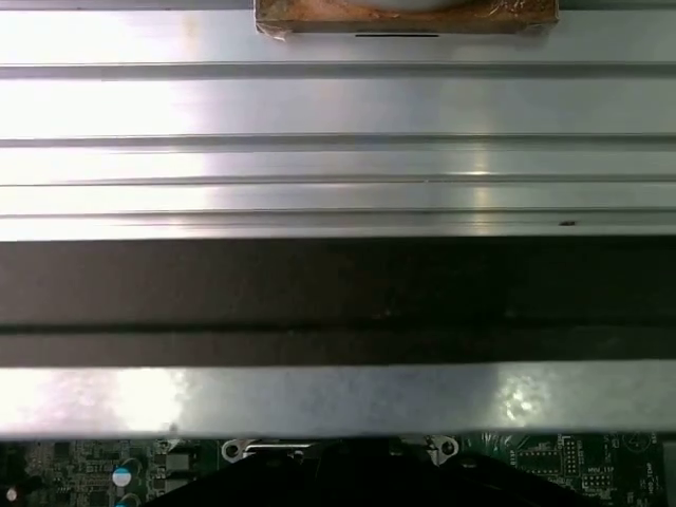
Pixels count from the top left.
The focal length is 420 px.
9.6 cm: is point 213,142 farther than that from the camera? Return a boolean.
true
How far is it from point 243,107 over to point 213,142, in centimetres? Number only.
2.4
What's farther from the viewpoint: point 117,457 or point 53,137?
point 53,137
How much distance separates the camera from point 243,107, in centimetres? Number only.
22.0
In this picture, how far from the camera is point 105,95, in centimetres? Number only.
22.0
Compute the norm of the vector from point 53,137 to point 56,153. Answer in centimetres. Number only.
0.9
